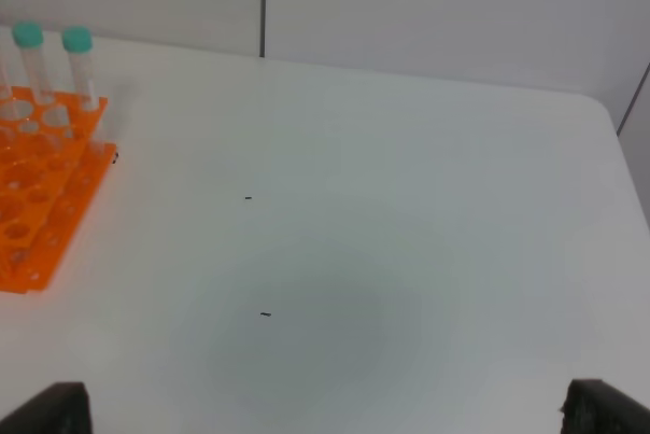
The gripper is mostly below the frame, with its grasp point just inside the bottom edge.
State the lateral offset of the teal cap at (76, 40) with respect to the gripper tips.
Maybe 15.5 centimetres left.
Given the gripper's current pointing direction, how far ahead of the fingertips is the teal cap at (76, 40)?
The teal cap at (76, 40) is 40.2 centimetres ahead.
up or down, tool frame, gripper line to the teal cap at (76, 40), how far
Estimate: 3.6 centimetres up.
